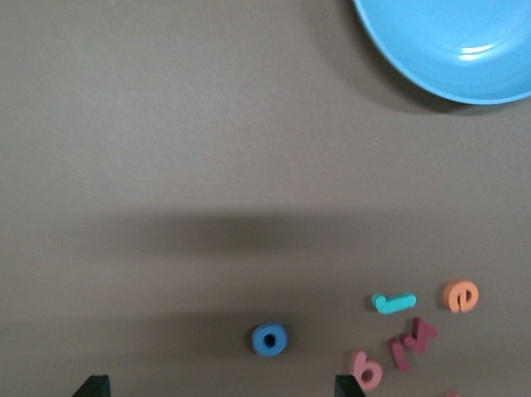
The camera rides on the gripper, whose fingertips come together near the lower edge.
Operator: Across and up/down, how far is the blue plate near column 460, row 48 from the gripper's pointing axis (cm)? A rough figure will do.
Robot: Go 16 cm to the right and 19 cm up.
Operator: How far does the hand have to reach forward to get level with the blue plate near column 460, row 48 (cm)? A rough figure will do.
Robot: 12 cm along the approach axis.
